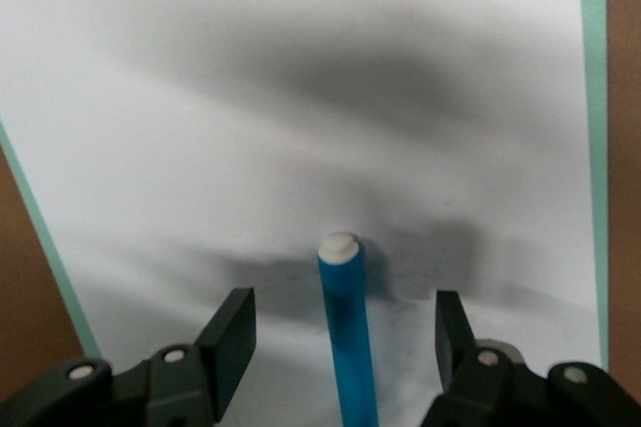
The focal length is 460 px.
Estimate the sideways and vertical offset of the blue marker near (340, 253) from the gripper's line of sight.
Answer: left 0.3 cm, up 2.0 cm
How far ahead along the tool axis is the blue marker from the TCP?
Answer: 0.7 cm
